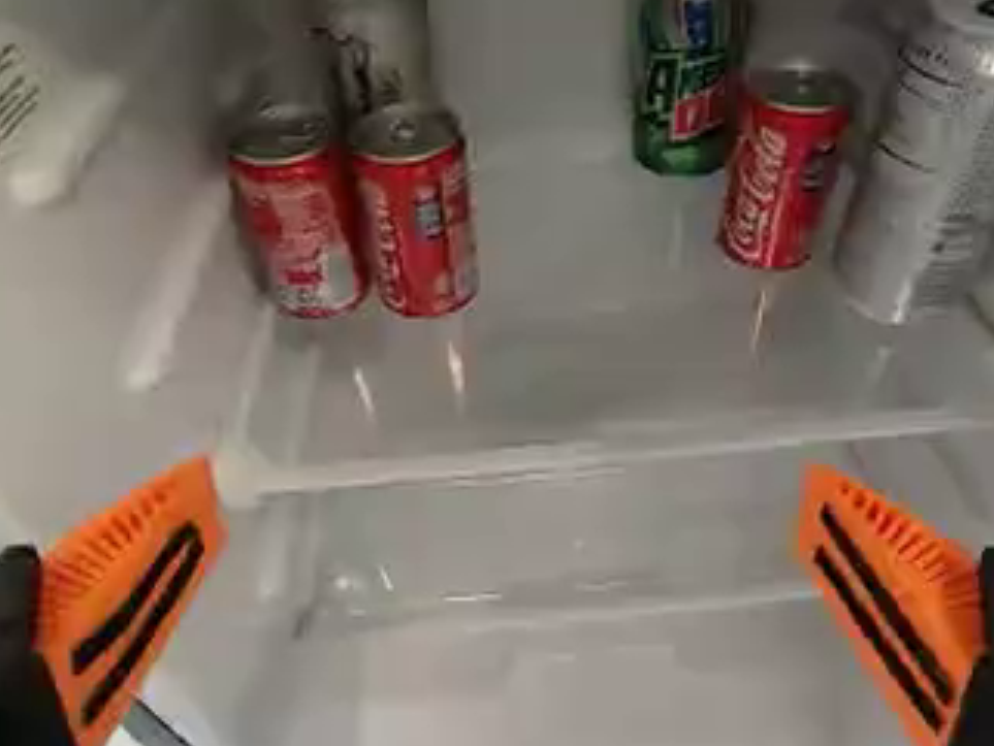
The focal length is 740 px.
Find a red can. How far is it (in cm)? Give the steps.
Position in the image: (784, 168)
Endpoints: (761, 271), (807, 62)
Apparent span = sqrt((807 - 761)^2 + (271 - 62)^2) = 214 px
True span ≈ 11.3 cm
Depth = focal length * true span / apparent span = 740 * 11.3 / 214 = 39.1 cm
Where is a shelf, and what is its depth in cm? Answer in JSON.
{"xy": [540, 366], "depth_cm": 55.3}
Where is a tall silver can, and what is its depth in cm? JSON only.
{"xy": [958, 153], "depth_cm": 31.4}
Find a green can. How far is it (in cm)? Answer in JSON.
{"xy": [692, 69], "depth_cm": 43.8}
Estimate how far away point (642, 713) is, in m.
0.56
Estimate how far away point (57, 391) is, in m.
0.23
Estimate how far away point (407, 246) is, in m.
0.37
